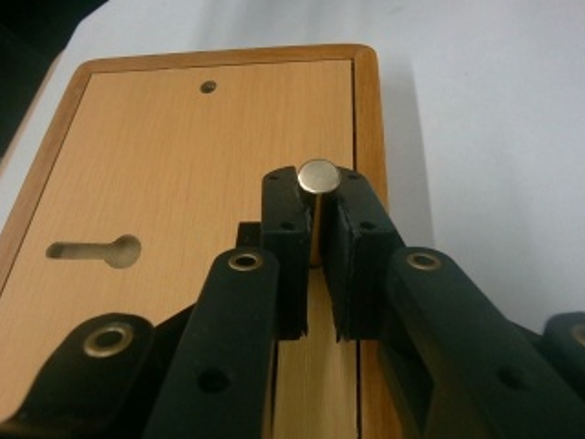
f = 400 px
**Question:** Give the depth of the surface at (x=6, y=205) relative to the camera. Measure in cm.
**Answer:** 34.2 cm.

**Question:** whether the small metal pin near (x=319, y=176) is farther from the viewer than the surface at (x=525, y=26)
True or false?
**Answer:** False.

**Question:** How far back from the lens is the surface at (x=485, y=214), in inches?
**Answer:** 4.8 in.

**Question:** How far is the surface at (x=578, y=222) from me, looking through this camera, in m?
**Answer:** 0.107 m.

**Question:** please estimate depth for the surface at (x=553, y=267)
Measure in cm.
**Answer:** 10.5 cm.

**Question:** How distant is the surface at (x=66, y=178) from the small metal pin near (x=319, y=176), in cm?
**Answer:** 8.6 cm.

